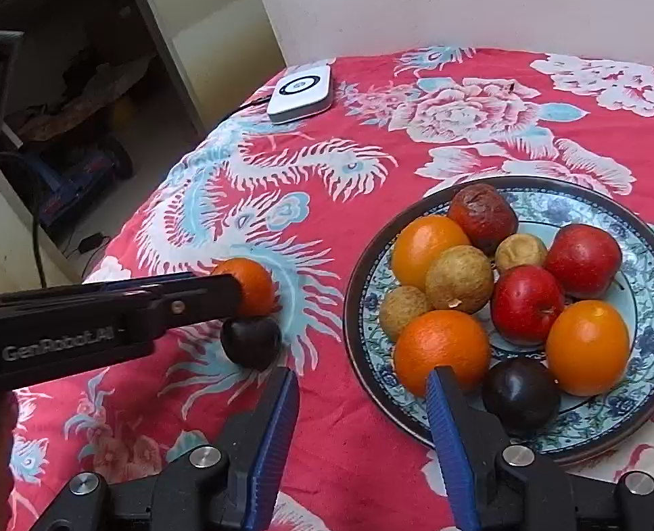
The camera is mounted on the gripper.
**Question:** Find the distance between the dark plum at (251, 341) and the camera. (in metres) Just the number.
**Answer:** 0.179

**Question:** Quick one: the spot at (457, 219) or the spot at (102, 344), which is farther out from the camera?
**Answer:** spot at (457, 219)

**Question:** What's the camera depth reading for the spot at (101, 19) in metres? Just the number.
**Answer:** 2.495

**Question:** Compute the depth of the spot at (209, 394) in camera coordinates. (in metres) Just the number.
**Answer:** 0.188

